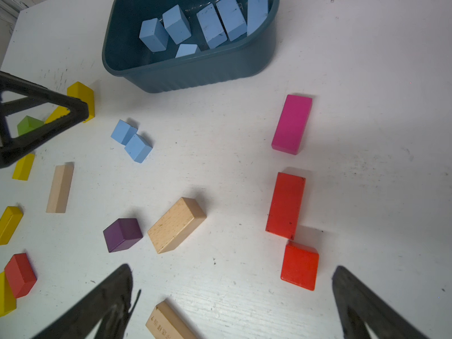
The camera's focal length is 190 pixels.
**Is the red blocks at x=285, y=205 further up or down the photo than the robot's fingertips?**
up

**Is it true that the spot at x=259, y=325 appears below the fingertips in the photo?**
yep

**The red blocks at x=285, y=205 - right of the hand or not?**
yep

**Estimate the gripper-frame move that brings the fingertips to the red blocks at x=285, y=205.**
right: 54 mm, down: 32 mm and forward: 98 mm

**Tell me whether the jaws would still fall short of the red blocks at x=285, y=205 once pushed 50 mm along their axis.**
yep

